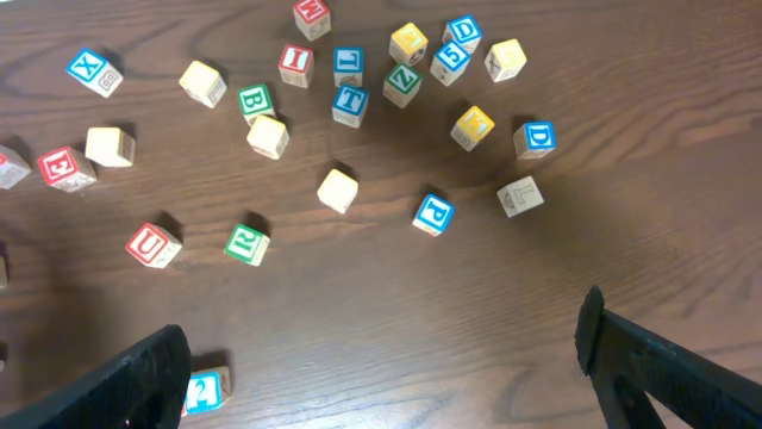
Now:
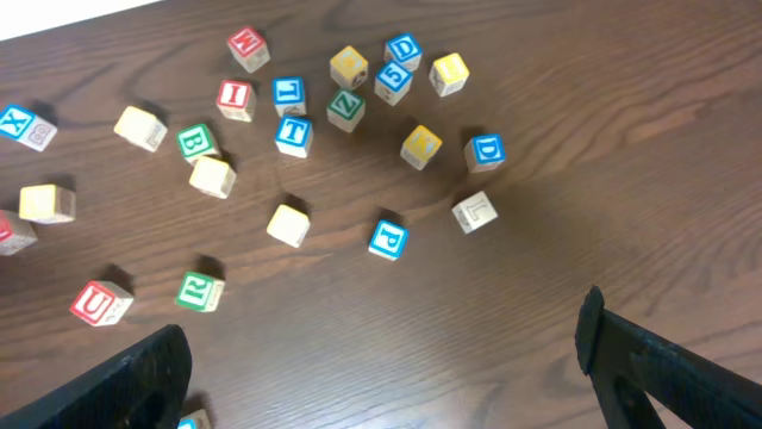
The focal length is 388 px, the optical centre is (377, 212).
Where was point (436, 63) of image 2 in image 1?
[495, 47]
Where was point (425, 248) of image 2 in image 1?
[468, 227]
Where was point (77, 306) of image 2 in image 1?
[132, 246]
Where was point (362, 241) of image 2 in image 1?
[407, 213]
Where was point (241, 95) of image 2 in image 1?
[302, 61]
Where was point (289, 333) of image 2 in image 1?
[329, 295]
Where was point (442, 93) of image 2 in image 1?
[496, 78]
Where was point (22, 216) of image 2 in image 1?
[87, 155]
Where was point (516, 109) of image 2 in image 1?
[568, 100]
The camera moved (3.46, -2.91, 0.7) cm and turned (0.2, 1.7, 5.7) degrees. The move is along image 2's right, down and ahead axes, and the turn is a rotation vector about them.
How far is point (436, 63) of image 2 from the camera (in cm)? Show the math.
In image 1: (495, 47)
Lens distortion: small
Without the rotation = (495, 47) rotated by (-0.2, -1.7, -5.7) degrees = (466, 40)
Shift in x = 466 - 436 = 30 px
Pixels from centre = 466 - 377 = 89 px
Depth = (focal length * move right - pixels from centre * move ahead) / shift = (388 * 3.46 - 89 * 0.7) / 30 = (1342.48 - 62.3) / 30 = 1280.18 / 30 = 42.7 cm
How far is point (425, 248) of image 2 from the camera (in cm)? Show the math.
In image 1: (468, 227)
Lens distortion: small
Without the rotation = (468, 227) rotated by (-0.2, -1.7, -5.7) degrees = (457, 220)
Shift in x = 457 - 425 = 32 px
Pixels from centre = 457 - 377 = 80 px
Depth = (focal length * move right - pixels from centre * move ahead) / shift = (388 * 3.46 - 80 * 0.7) / 32 = (1342.48 - 56) / 32 = 1286.48 / 32 = 40.2 cm
